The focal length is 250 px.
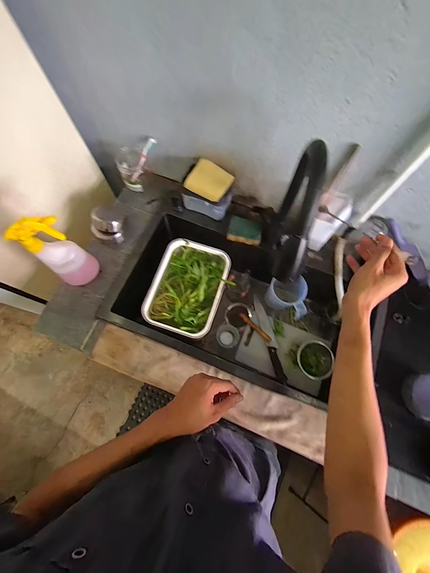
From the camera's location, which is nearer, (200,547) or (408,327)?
(200,547)

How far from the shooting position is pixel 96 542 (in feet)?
0.791

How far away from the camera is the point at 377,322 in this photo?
676 mm

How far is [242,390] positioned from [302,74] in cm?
66.0

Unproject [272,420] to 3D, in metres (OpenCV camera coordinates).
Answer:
(0.141, 0.325, 0.597)

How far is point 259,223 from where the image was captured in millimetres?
750

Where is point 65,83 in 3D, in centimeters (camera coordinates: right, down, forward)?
(-37.8, -51.6, 62.3)

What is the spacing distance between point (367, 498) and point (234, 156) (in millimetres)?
730

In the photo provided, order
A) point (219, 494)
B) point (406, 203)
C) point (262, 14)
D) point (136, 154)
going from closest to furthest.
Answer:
point (219, 494), point (262, 14), point (406, 203), point (136, 154)

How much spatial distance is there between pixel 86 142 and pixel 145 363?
0.699 metres

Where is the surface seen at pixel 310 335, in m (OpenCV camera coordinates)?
(0.328, 0.169, 0.842)

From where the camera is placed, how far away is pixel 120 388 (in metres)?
1.465

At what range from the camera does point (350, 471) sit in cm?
35.4

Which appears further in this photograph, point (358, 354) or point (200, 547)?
point (358, 354)

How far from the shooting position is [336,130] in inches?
18.99

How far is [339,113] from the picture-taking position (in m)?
0.459

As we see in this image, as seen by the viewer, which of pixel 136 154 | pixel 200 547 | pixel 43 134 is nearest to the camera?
pixel 200 547

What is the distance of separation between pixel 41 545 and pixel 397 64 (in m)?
0.747

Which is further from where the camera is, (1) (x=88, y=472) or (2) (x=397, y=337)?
(2) (x=397, y=337)

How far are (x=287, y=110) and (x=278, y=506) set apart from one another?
65.93 inches

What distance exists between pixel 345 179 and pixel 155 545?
70.2 cm

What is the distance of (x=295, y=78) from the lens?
1.427ft

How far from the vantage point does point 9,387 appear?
141.0 cm
